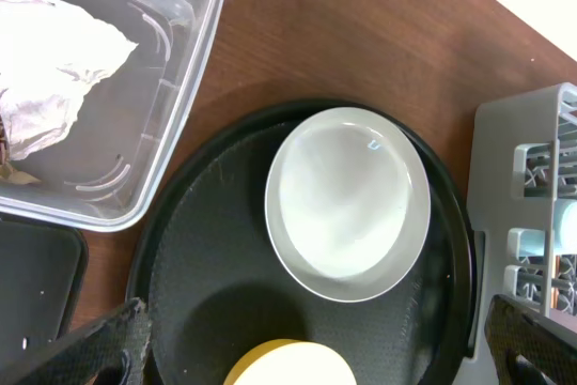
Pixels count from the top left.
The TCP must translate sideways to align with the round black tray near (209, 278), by 9 centimeters left.
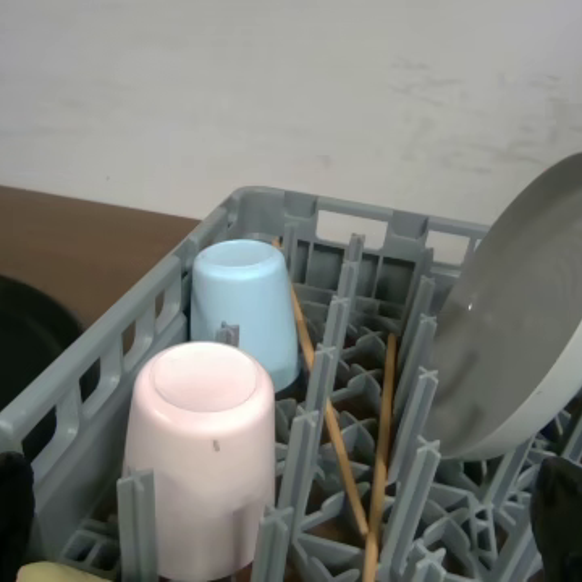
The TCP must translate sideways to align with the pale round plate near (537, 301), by 14 centimeters right.
